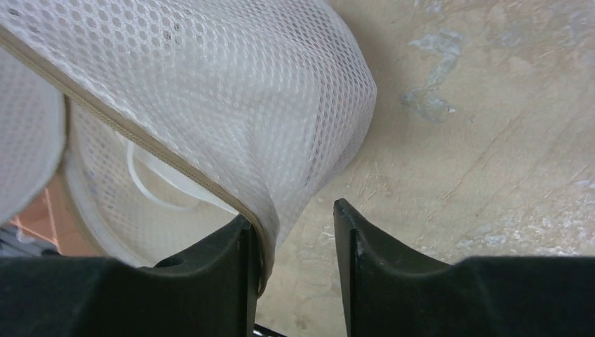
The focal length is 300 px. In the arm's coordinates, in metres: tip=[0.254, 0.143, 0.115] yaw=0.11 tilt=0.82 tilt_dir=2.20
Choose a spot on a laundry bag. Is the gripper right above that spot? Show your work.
Laundry bag: at (215, 91)
Spot straight below the gripper: (300, 204)
Error right in the image ~ -0.021 m
Error up in the image ~ 0.053 m
Image right, in the arm's axes = (cos(yaw), sin(yaw)) = (cos(0.11), sin(0.11)) = (0.994, 0.110)
Image up, in the arm's axes = (-sin(yaw), cos(yaw)) = (-0.110, 0.994)
Move = error right * image right + error up * image up = -0.021 * (0.994, 0.110) + 0.053 * (-0.110, 0.994) = (-0.027, 0.050) m
Target = tip + move = (0.254, 0.143) + (-0.027, 0.050) = (0.227, 0.193) m
Length of the move = sqrt((-0.027)**2 + 0.050**2) = 0.057 m
Lined up (within 0.02 m)? 0.057 >= 0.02, so no
